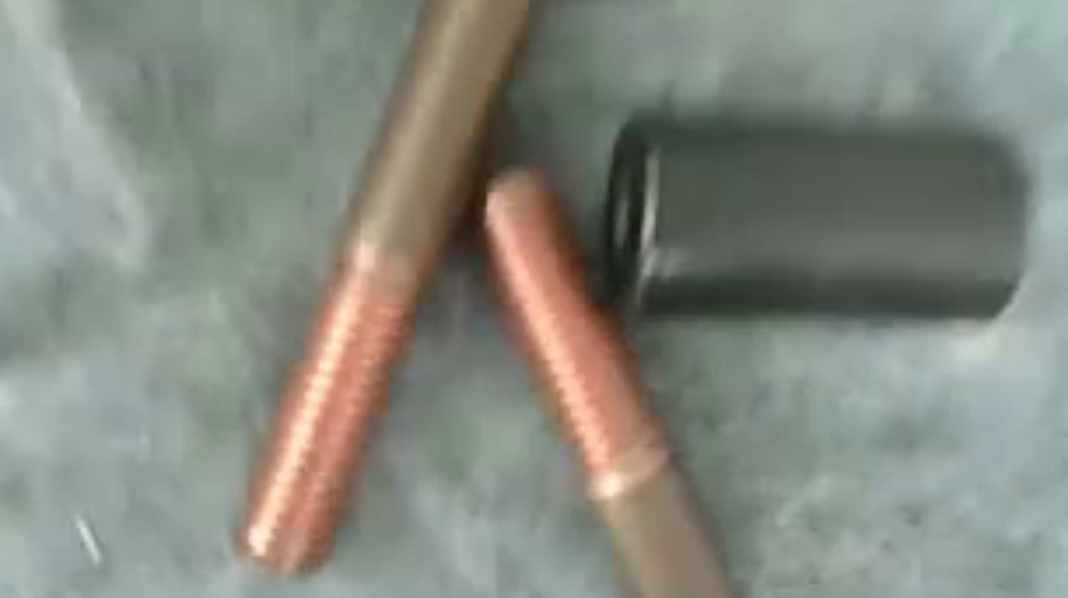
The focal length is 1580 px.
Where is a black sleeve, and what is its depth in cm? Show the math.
Position in the image: (817, 218)
Opposite edges: (600, 215), (1027, 215)
Size in the image = 1027 − 600 = 427 px
Real size ≈ 3.7 cm
Depth = focal length × real size ÷ size in the image = 1580 × 3.7 ÷ 427 = 13.7 cm
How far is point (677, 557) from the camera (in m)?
0.148
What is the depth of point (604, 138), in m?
0.144
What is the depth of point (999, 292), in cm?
13.7
